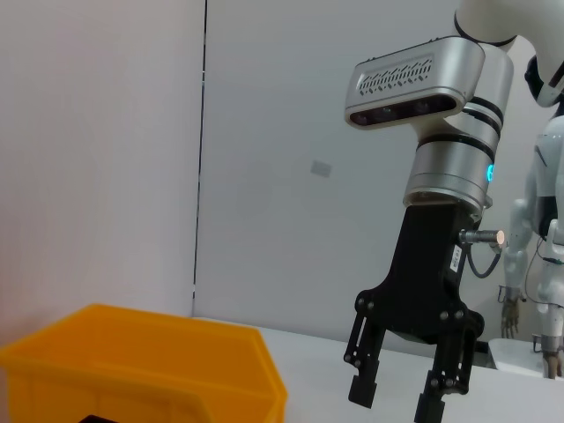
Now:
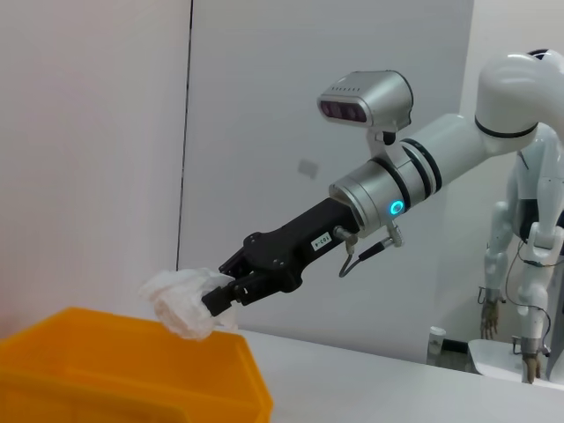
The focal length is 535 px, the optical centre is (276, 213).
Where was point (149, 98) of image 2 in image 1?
[166, 103]
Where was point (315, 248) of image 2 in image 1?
moved
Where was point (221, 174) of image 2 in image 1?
[237, 176]
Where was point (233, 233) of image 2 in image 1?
[249, 233]
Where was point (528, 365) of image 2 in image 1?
[549, 363]
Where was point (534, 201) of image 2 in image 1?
[553, 198]
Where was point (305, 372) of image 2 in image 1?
[320, 366]
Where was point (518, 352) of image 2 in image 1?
[539, 350]
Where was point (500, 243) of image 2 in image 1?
[519, 241]
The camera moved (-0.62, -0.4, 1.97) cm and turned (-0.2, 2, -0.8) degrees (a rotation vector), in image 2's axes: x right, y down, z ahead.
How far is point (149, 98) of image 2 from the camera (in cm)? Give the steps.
Match in image 1: (166, 103)
Lens distortion: small
Corrected for the turn = (166, 103) rotated by (0.2, -2, 0.8) degrees = (148, 99)
Parallax in x = 148 − 149 = -1 px, too small to triangulate
Estimated depth ≈ 69.7 cm
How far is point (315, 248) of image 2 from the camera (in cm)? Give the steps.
Match in image 1: it moved, so can't triangulate
Estimated depth ≈ 46.4 cm
